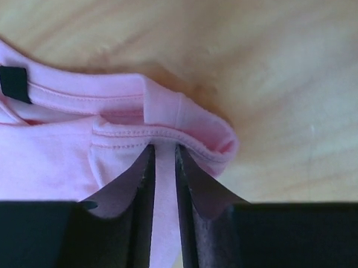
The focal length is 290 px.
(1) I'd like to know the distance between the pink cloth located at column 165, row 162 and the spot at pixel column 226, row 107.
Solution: 44 millimeters
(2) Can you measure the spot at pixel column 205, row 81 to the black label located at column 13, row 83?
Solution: 104 millimeters
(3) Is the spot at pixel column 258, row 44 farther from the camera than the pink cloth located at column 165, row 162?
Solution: no
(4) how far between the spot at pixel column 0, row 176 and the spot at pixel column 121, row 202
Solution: 144 millimeters
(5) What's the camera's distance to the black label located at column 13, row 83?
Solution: 151 millimeters
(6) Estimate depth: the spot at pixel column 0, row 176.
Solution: 183 millimeters
